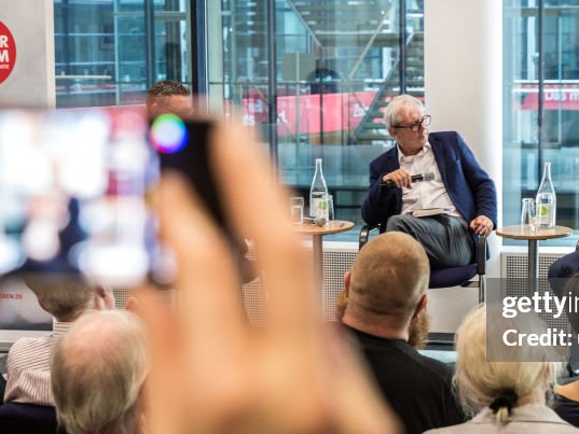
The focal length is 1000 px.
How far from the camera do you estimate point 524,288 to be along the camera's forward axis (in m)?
5.42

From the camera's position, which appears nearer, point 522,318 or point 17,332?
point 522,318

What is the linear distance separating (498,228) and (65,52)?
24.0 ft

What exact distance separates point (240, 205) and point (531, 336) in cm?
191

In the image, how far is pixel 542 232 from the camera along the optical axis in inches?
194

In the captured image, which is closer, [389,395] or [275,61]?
[389,395]

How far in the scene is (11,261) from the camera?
0.38 m

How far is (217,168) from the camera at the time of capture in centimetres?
27

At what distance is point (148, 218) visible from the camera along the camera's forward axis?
37 cm

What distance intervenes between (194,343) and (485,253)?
16.1 feet

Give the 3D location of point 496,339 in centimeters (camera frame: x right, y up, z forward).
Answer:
(43, -25, 203)

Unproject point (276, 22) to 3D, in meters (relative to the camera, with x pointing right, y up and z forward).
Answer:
(-0.13, 2.03, 10.36)

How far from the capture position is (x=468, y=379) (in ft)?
6.48

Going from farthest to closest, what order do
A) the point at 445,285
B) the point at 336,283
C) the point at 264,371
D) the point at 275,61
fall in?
the point at 275,61 > the point at 336,283 > the point at 445,285 > the point at 264,371

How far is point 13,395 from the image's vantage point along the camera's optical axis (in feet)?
8.21

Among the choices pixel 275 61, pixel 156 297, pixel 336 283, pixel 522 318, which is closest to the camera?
pixel 156 297

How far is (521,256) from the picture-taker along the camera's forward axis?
5.82m

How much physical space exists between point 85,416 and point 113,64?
9643mm

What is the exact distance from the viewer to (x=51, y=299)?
7.62 ft

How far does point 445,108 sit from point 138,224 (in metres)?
5.42

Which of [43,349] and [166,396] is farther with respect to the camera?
[43,349]

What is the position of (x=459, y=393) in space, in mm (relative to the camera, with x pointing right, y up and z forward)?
(381, -396, 2211)

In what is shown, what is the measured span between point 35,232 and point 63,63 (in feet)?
37.1
